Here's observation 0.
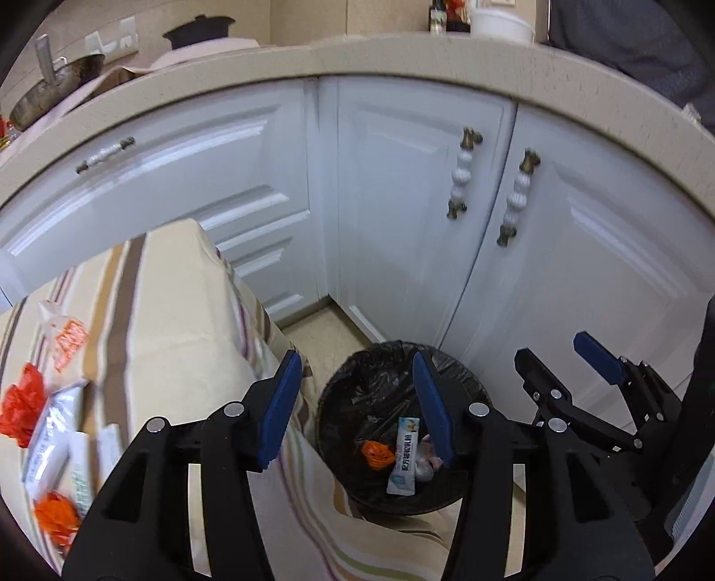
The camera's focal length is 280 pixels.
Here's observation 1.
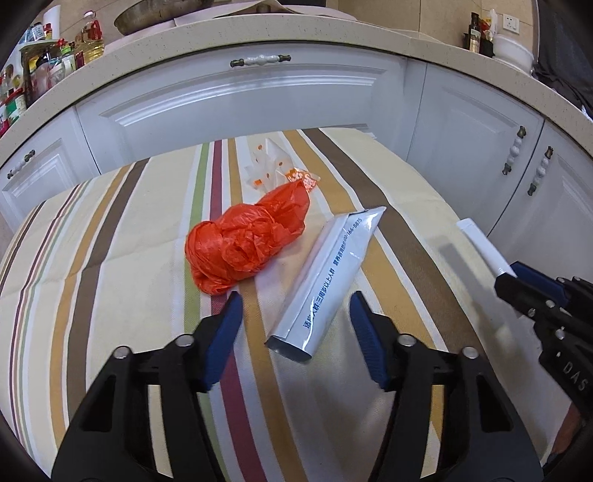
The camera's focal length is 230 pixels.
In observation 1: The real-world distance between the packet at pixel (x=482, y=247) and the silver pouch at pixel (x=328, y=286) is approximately 11.9 cm.
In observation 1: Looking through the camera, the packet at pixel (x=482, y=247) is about 12.7 cm away.
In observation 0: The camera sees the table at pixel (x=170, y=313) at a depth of 19.2 cm.
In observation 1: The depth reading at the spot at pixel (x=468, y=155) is 41.6 cm.
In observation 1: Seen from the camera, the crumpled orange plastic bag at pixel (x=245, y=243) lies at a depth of 11.9 cm.
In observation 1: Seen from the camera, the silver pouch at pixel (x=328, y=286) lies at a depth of 12.7 cm.
